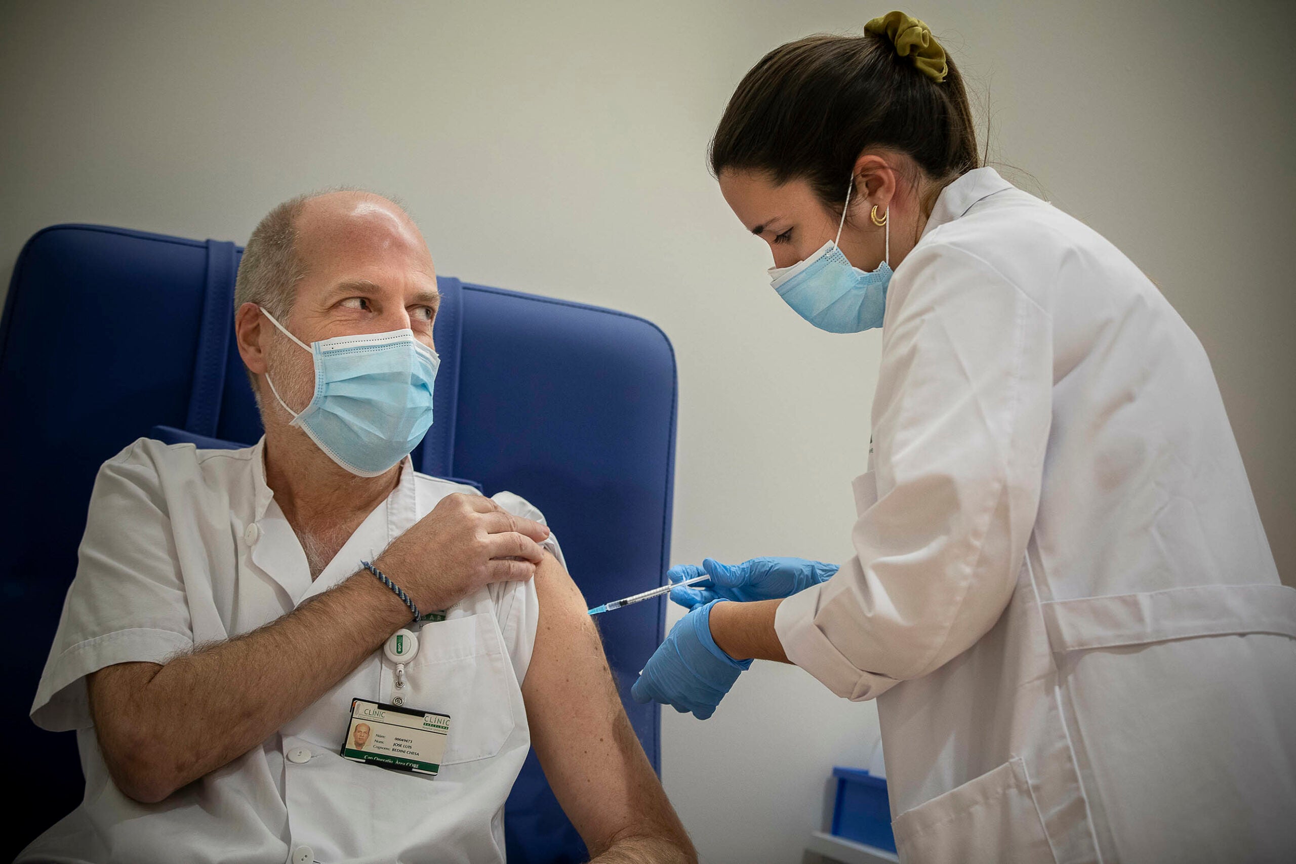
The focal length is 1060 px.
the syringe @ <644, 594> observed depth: 104 centimetres
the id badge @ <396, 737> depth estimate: 88 centimetres
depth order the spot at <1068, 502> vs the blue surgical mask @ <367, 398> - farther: the blue surgical mask @ <367, 398>
